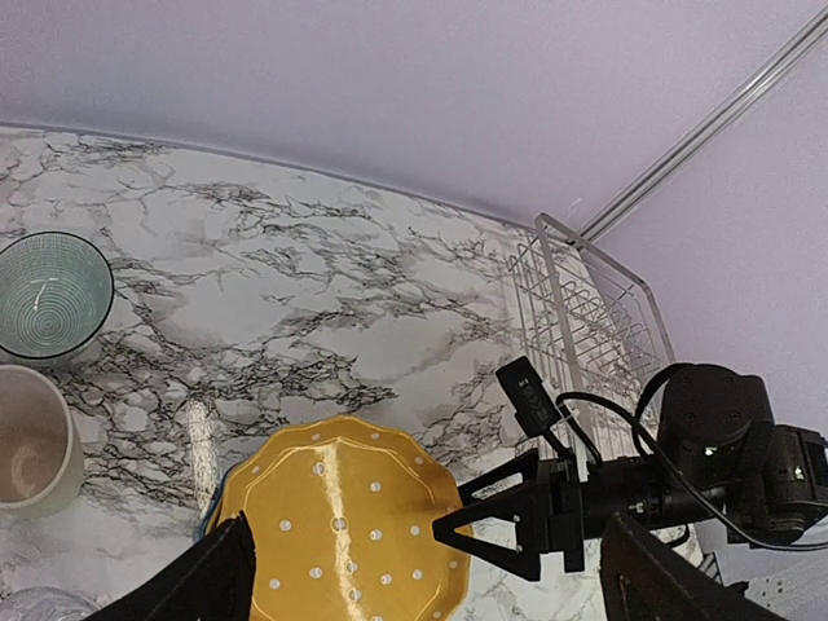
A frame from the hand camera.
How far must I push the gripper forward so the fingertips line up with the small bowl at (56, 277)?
8.0 inches

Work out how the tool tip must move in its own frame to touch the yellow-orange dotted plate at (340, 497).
left: 2.5 inches, down: 6.4 inches, forward: 6.3 inches

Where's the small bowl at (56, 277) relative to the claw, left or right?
left

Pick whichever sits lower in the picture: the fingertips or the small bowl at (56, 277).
the fingertips

